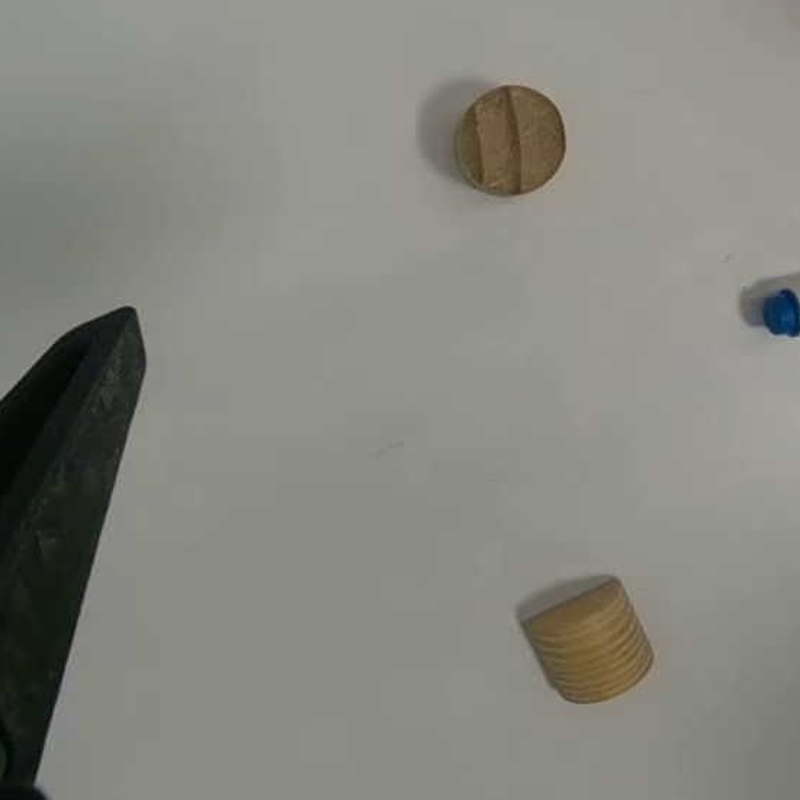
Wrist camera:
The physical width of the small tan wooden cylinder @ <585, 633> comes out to 1.4 in.
